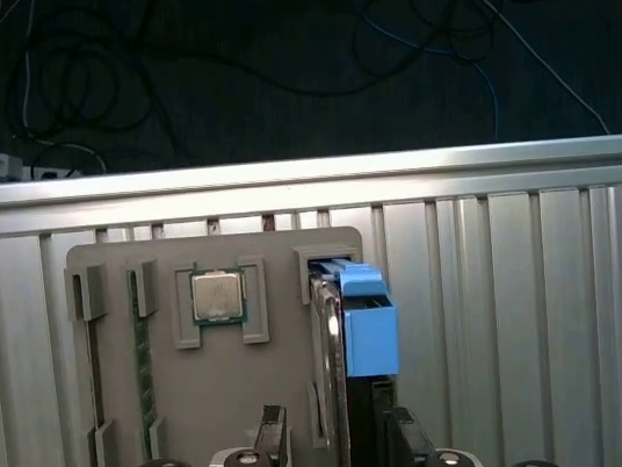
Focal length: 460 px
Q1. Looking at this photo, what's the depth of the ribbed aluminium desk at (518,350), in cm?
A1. 34.4

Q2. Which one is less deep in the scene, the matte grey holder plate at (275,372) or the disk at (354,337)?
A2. disk

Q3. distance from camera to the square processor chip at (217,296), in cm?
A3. 31.2

